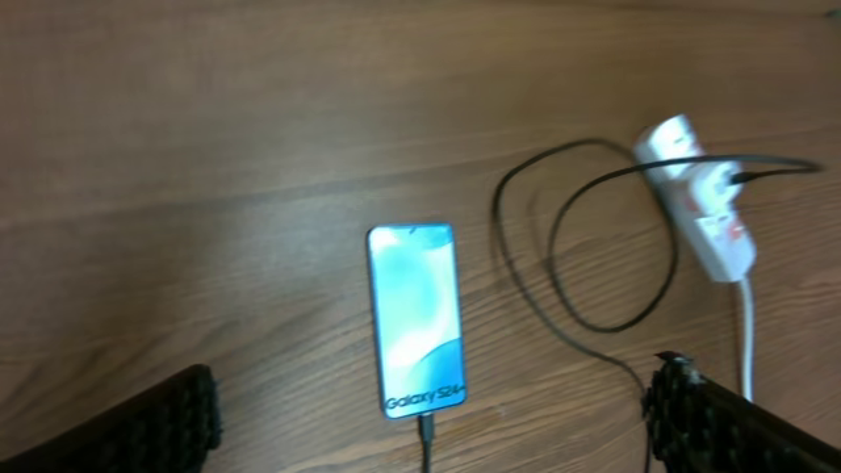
Q1. How big is the phone near (x=410, y=247) along its longest side? A rough figure will do. Tell me briefly.
A1. Best guess, 16 cm.

Q2. Determine the physical width of the phone near (x=410, y=247). A rough figure will do. Tell me briefly.
A2. Just about 7 cm.

